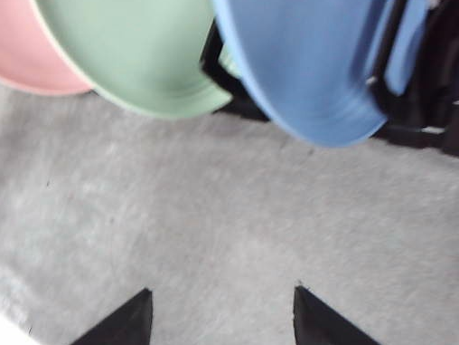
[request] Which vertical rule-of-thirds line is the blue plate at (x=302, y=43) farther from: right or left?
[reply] left
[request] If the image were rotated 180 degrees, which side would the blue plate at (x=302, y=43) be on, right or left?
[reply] left
